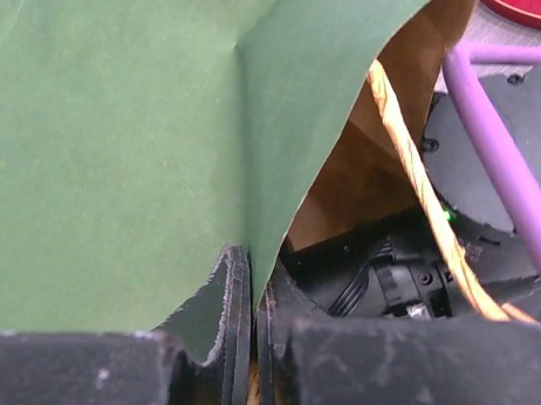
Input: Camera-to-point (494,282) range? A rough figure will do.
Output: Roughly 17 centimeters.
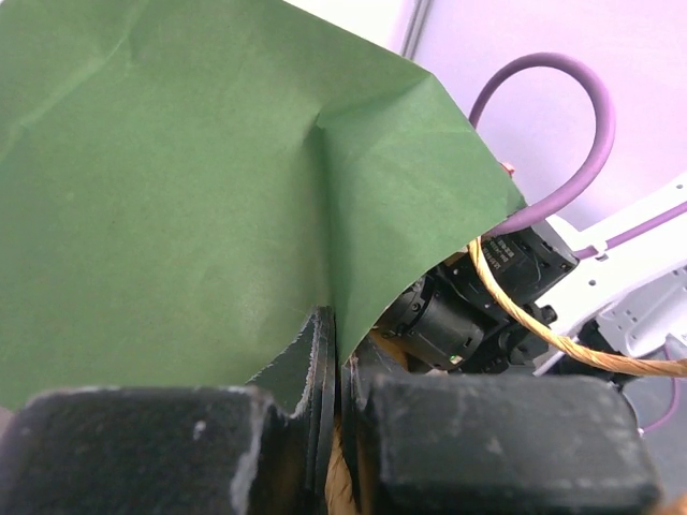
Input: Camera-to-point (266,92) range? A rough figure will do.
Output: Roughly 19 centimeters.
